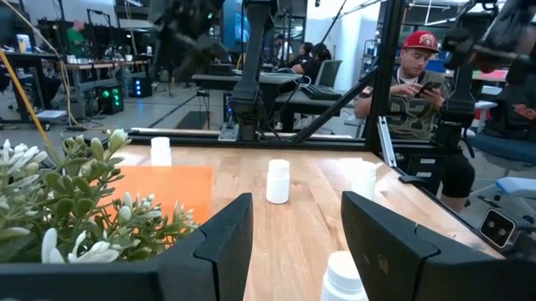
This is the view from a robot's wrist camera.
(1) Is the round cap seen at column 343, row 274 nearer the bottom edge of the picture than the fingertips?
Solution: Yes.
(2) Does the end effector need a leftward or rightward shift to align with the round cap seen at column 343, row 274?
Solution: I'm going with right.
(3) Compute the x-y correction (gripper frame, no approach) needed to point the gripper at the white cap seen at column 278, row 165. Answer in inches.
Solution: The gripper should go 0.1 in right and 4.8 in down.
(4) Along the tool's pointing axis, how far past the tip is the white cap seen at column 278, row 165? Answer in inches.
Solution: Looks like 13.1 in.
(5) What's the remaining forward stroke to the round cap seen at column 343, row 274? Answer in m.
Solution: 0.078 m from the fingertips.
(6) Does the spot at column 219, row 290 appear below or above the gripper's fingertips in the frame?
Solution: In the frame, the spot at column 219, row 290 is below the gripper's fingertips.
